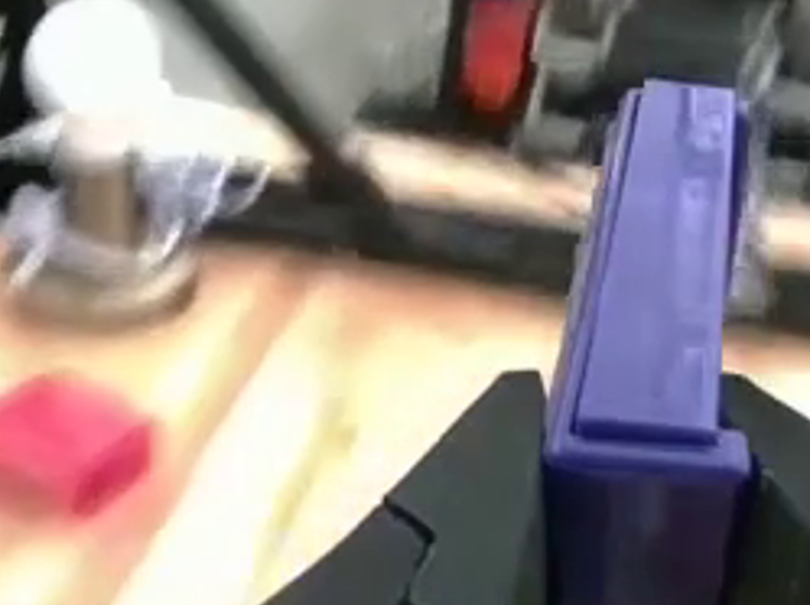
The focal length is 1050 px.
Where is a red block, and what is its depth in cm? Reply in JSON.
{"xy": [53, 440], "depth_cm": 39.9}
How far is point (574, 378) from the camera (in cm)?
9.3
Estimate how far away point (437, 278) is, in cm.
60.0
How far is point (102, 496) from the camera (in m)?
0.40
